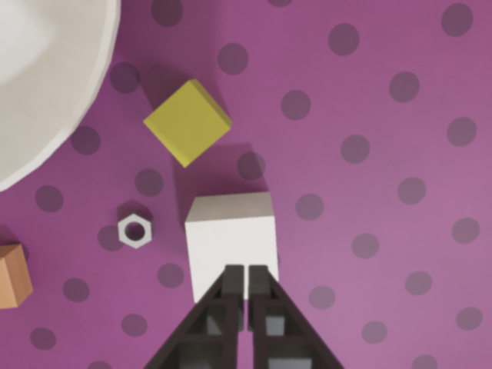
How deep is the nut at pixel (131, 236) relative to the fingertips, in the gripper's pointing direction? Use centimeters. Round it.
7

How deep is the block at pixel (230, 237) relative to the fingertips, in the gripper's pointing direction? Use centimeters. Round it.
4

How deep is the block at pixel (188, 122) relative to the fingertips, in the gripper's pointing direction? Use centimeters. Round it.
5

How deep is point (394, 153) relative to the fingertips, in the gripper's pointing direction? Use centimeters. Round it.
8

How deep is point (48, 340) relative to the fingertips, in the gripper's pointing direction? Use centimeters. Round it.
7

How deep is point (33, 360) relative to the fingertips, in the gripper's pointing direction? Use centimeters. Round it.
7

